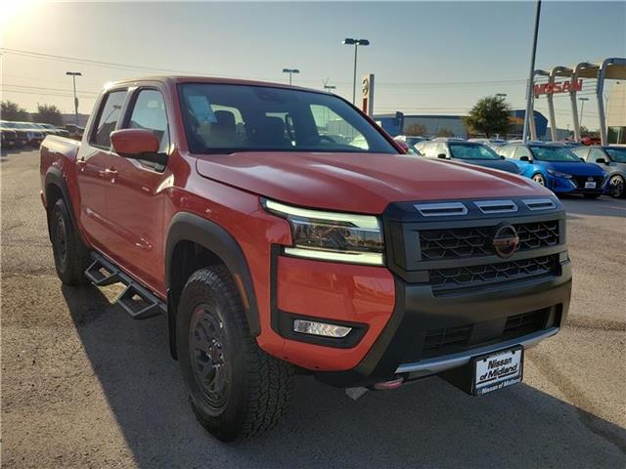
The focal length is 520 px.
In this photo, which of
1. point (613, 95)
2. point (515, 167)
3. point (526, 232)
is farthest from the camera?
point (613, 95)

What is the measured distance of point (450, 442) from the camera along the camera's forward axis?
9.25 ft

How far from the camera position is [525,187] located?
275 cm

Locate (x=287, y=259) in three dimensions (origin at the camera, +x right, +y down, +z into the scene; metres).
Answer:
(-0.11, 0.11, 2.18)

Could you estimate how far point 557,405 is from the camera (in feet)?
10.7

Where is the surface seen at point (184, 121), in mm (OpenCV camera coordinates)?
(-783, -688, 3146)

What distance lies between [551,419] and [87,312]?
3.78 meters

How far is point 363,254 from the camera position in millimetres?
2160

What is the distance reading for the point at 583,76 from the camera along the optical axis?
37281 mm

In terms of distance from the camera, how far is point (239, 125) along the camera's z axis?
3342mm

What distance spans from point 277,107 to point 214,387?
196 centimetres

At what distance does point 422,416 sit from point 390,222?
151 cm

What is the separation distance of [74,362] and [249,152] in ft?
6.50

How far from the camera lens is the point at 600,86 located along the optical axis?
31594mm

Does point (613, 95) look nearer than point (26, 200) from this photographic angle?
No

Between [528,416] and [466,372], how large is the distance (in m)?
1.04

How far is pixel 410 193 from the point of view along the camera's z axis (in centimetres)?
227

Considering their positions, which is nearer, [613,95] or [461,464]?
[461,464]

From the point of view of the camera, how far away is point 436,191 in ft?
7.71

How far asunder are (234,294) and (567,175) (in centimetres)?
1406

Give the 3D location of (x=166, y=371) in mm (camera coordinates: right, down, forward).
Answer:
(-998, 938, 3525)

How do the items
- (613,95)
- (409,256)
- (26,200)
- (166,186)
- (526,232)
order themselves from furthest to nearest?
(613,95) → (26,200) → (166,186) → (526,232) → (409,256)
